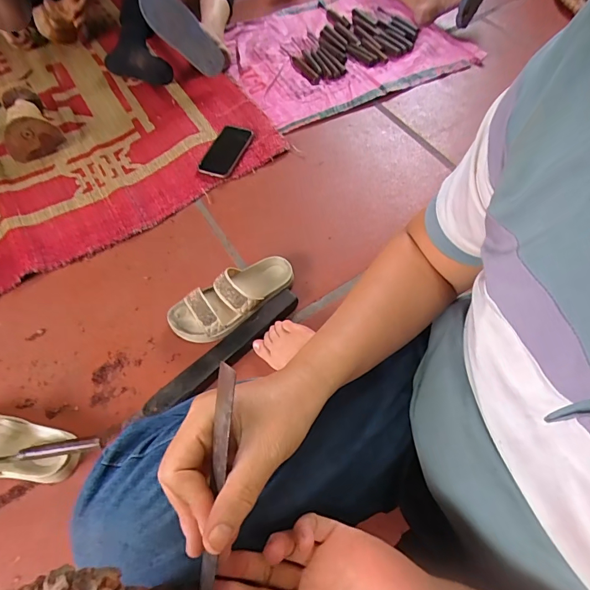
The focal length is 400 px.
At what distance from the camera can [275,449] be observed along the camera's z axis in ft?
0.795

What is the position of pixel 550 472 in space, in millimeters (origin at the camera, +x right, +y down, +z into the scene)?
(150, 104, 229)

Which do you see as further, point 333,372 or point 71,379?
point 71,379

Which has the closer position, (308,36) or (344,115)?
(344,115)

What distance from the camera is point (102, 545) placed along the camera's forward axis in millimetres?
281

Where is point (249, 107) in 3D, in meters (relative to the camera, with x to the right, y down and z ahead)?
(-0.107, -0.444, 0.947)

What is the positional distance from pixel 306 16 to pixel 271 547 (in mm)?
1250

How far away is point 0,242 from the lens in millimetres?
786

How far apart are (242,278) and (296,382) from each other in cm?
43.8

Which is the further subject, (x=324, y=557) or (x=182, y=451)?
(x=324, y=557)

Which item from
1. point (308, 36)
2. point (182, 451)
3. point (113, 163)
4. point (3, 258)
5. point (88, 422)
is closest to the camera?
point (182, 451)

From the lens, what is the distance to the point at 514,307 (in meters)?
0.238

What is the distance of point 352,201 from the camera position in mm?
824

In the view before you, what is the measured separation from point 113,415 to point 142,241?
0.329 meters

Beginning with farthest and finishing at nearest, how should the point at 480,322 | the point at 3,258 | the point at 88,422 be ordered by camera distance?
the point at 3,258
the point at 88,422
the point at 480,322

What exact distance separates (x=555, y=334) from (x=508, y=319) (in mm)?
29

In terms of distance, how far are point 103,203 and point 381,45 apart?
800mm

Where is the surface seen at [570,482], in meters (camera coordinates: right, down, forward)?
(0.155, 0.106, 0.220)

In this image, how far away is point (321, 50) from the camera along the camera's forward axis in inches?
40.18

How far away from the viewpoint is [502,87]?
0.987m

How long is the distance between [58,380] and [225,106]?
2.252ft

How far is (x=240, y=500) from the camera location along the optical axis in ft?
0.731

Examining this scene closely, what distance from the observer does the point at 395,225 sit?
797 millimetres
